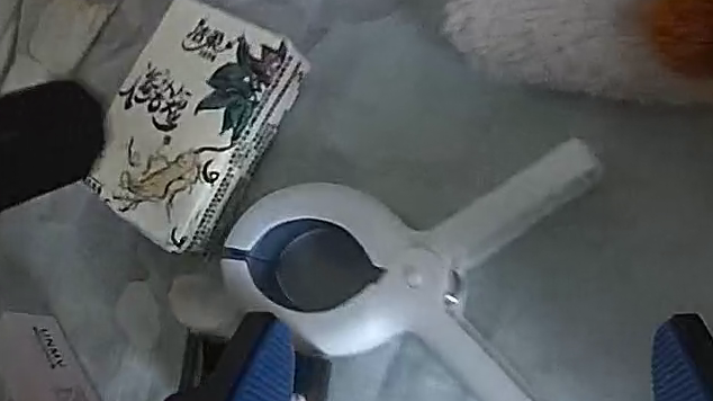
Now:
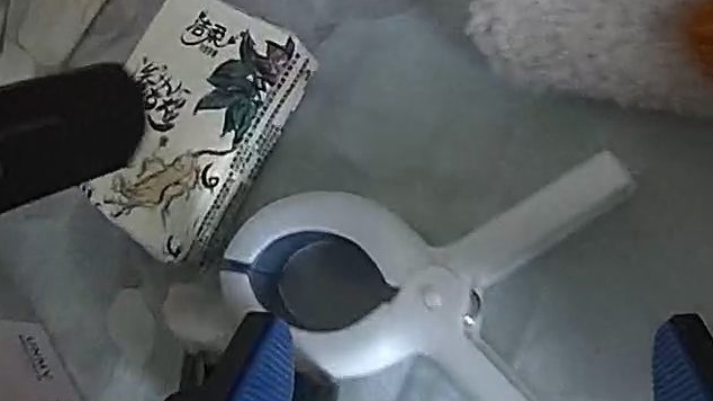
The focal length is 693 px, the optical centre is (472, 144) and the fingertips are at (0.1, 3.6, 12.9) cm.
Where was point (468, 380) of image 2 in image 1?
[452, 356]
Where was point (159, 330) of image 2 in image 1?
[165, 318]
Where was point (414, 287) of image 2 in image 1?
[398, 268]
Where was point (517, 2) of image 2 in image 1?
[489, 2]
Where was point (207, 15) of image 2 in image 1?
[206, 22]
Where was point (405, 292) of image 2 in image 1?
[390, 273]
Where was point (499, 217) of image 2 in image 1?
[477, 202]
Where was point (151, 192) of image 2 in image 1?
[155, 187]
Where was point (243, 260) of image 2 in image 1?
[242, 248]
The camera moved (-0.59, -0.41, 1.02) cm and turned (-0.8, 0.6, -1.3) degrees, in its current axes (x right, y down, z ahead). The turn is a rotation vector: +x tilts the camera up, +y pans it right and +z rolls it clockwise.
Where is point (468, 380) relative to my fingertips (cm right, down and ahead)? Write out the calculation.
Same point in image 1: (452, 356)
Lens distortion: too large to triangulate
Depth by eye ≈ 12.2 cm
Right of the camera = (x − centre x) × depth ÷ focal length = (468 − 472) × 12.2 ÷ 693 = -0.1 cm
Down from the camera = (y − centre y) × depth ÷ focal length = (380 − 144) × 12.2 ÷ 693 = 4.2 cm
From the fingertips = (right, down, depth) − fingertips = (-0.1, 4.2, 12.2) − (0.1, 3.6, 12.9) = (-0.2, 0.6, -0.7) cm
Between the fingers? yes
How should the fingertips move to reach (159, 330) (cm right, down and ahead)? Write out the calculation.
Same point in image 1: (165, 318)
Lens distortion: significant, but it mostly cancels in the depth
Without the rotation = (165, 318) rotated by (0.8, -0.6, 1.3) degrees = (154, 301)
Shift in y = 301 − 330 = -29 px
Pixels from centre = 301 − 144 = 157 px
Depth = (focal length × move down − pixels from centre × move ahead) ÷ shift = (693 × (-0.41) − 157 × 1.02) ÷ (-29) = (-284.13 − 160.14) ÷ (-29) = -444.27 ÷ (-29) = 15.3 cm
Right of the camera ≈ -7.7 cm
Down from the camera ≈ 4.6 cm
From the fingertips = (right, down, depth) − fingertips = (-7.7, 4.6, 15.3) − (0.1, 3.6, 12.9) = (-7.8, 1.0, 2.4) cm
Between the fingers? no
